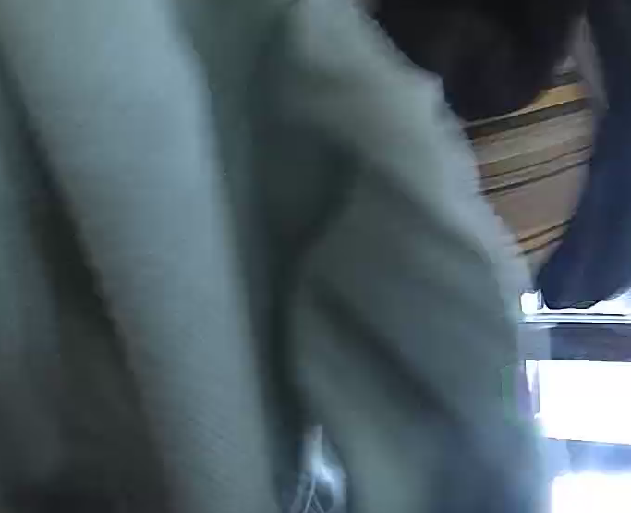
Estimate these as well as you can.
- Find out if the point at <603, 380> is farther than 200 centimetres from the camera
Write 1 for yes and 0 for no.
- 0
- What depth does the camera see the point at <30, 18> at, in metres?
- Roughly 0.080 metres.
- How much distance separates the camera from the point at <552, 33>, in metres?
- Roughly 0.329 metres.
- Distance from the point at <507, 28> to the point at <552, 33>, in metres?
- Roughly 0.032 metres.
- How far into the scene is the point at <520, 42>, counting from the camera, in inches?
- Roughly 13.1 inches.
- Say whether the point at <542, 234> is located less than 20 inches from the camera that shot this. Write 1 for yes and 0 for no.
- 1
